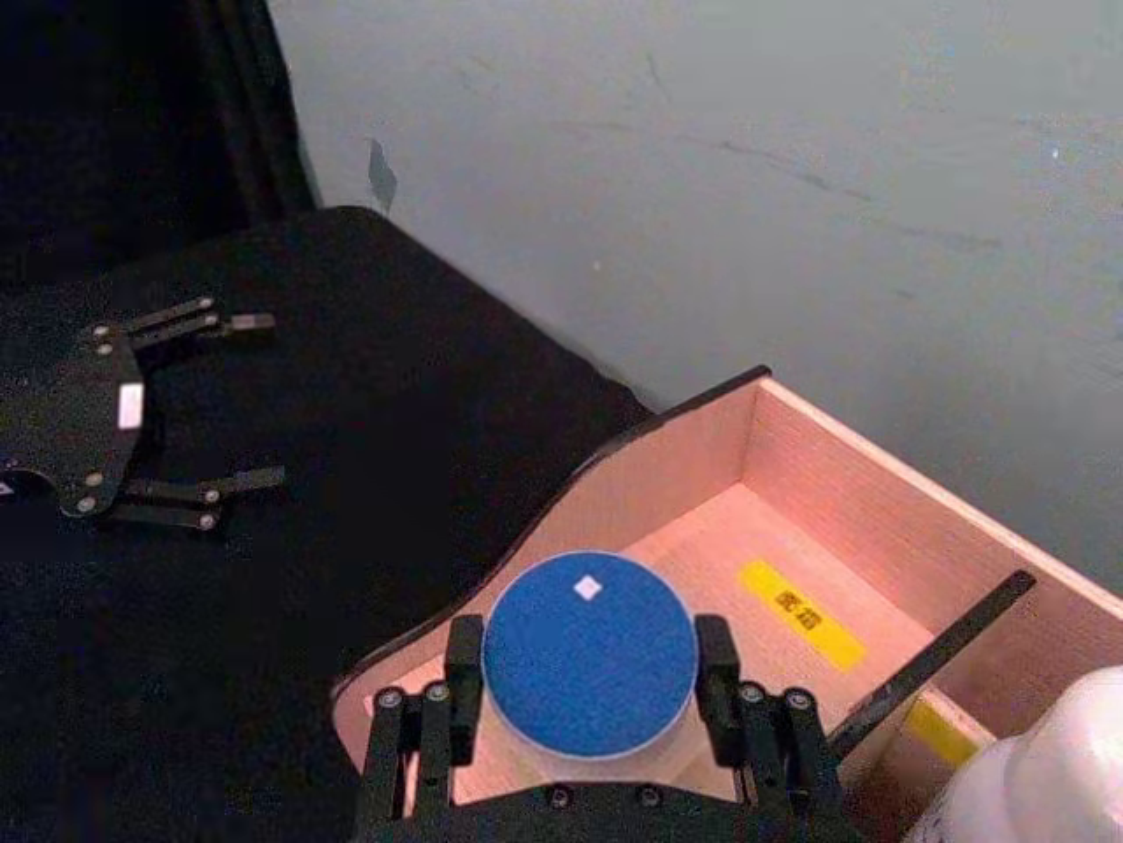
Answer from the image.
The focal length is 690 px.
estimated width of the blue lid: 1.8 inches.
the blue lid camera distance: 5.9 inches.
